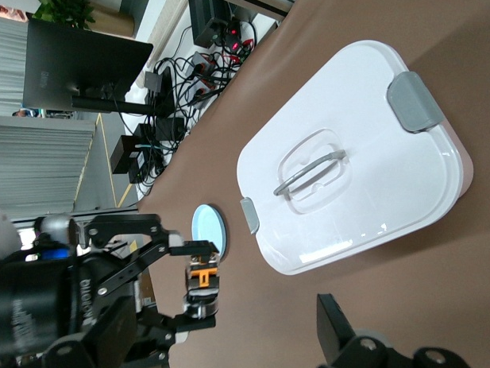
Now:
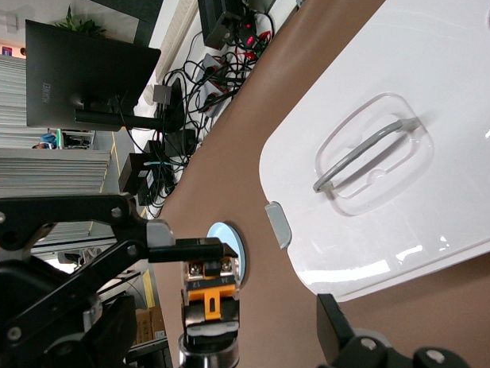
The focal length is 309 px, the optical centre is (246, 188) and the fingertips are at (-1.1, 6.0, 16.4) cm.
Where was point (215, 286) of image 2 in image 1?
[205, 268]
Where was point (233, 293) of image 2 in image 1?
[216, 272]
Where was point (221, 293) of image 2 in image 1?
[209, 272]
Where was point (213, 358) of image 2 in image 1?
[203, 308]
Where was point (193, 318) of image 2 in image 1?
[192, 285]
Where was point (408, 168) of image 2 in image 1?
[337, 184]
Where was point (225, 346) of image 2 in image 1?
[210, 301]
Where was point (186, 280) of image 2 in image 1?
[189, 265]
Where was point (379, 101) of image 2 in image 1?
[322, 133]
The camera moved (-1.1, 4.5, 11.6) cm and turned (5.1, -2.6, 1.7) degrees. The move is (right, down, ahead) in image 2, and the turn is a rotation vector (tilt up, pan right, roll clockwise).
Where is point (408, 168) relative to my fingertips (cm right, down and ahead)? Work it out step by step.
In image 1: (337, 184)
Lens distortion: small
Without the rotation = (337, 184) rotated by (-5.1, 2.6, -1.7) degrees = (353, 209)
Shift in x = 353 − 408 = -55 px
Pixels from centre = 353 − 246 = 107 px
Depth = (focal length × move right − pixels from centre × move ahead) ÷ shift = (309 × (-1.1) − 107 × 11.6) ÷ (-55) = (-339.9 − 1241.2) ÷ (-55) = -1581.1 ÷ (-55) = 28.7 cm
Right of the camera ≈ 15.2 cm
Down from the camera ≈ -1.9 cm
From the fingertips = (right, down, depth) − fingertips = (15.2, -1.9, 28.7) − (-1.1, 6.0, 16.4) = (16.3, -7.9, 12.3) cm
Would closing now pinch that exact spot? no
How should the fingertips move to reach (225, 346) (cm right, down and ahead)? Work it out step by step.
In image 1: (210, 301)
Lens distortion: small, but the point shifts too little to triangulate reliably
Estimated depth ≈ 20.1 cm
Right of the camera = (x − centre x) × depth ÷ focal length = (225 − 246) × 20.1 ÷ 309 = -1.4 cm
Down from the camera = (y − centre y) × depth ÷ focal length = (346 − 188) × 20.1 ÷ 309 = 10.3 cm
From the fingertips = (right, down, depth) − fingertips = (-1.4, 10.3, 20.1) − (-1.1, 6.0, 16.4) = (-0.3, 4.3, 3.7) cm
Would closing now pinch that exact spot? no
